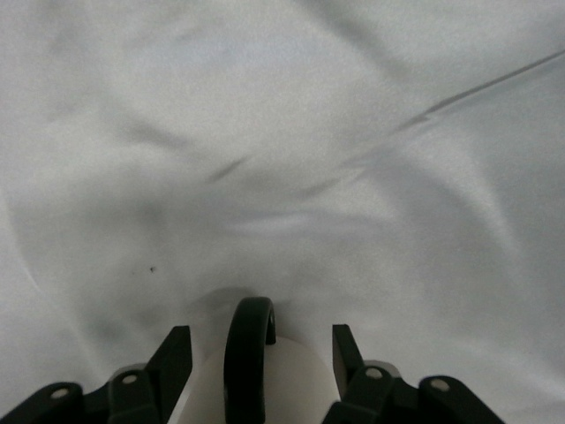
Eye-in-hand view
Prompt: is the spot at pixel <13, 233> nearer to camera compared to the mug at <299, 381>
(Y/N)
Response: N.

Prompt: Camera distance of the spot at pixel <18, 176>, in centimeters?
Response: 18.8 cm.

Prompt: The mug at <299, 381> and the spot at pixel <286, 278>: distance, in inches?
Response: 2.1 in.

